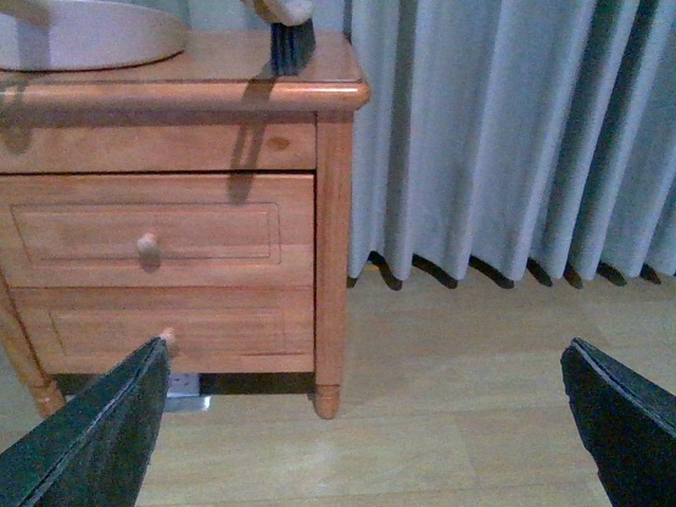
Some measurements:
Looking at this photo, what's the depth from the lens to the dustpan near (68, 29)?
approx. 471 mm
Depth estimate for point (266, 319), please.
approx. 613 mm
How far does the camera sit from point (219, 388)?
approx. 796 mm
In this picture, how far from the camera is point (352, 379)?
approx. 831 mm
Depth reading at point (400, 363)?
approx. 872 mm
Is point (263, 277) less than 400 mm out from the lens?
no
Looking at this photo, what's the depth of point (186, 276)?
approx. 567 mm
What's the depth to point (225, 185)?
approx. 514 mm
